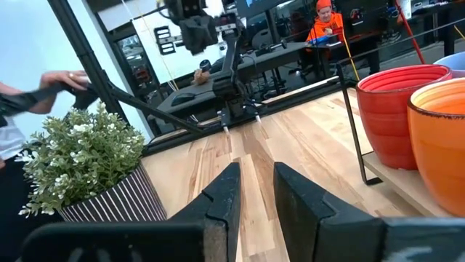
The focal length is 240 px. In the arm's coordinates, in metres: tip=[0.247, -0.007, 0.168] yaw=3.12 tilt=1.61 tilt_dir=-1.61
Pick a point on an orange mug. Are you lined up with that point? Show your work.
Orange mug: pixel (437, 102)
Going straight down, the gripper lands: below the image
Offset right in the image ≈ 0.165 m
Offset up in the image ≈ 0.110 m
Image right, in the arm's axes = (cos(yaw), sin(yaw)) = (cos(3.12), sin(3.12)) = (-1.000, 0.022)
Image up, in the arm's axes = (-sin(yaw), cos(yaw)) = (-0.022, -1.000)
Move = offset right * image right + offset up * image up = 0.165 * (-1.000, 0.022) + 0.110 * (-0.022, -1.000) = (-0.167, -0.106) m
New position = tip + move = (0.247, -0.007) + (-0.167, -0.106) = (0.080, -0.113) m
Distance to move = sqrt((-0.167)^2 + (-0.106)^2) = 0.198 m
Lined up (within 0.02 m)? 0.198 >= 0.02, so no
